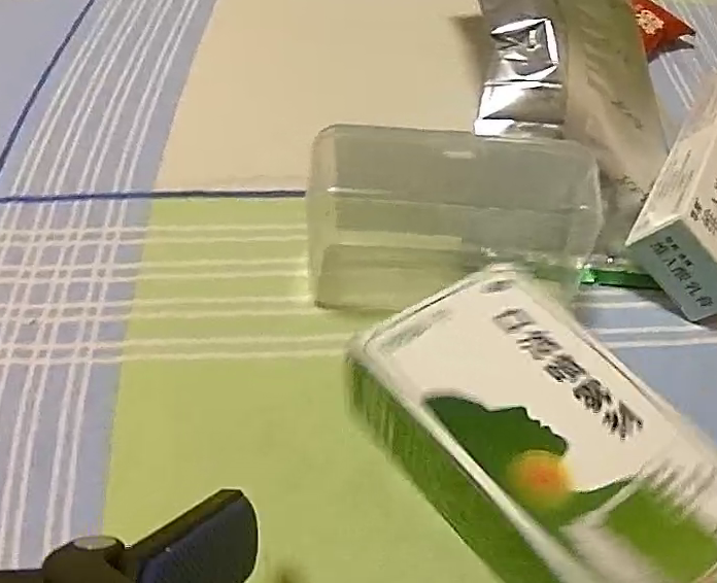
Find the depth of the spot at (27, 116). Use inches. Looks like 12.5 inches.
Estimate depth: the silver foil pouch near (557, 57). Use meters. About 0.263 meters.
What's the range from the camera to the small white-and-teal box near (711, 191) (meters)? I'd estimate 0.237 meters.
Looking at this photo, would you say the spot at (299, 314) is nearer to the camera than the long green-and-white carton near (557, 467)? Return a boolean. False
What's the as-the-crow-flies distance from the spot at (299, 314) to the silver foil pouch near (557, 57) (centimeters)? Straight line: 13.0 centimeters.
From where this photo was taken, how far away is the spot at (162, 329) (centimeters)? The spot at (162, 329) sits about 24.4 centimeters away.
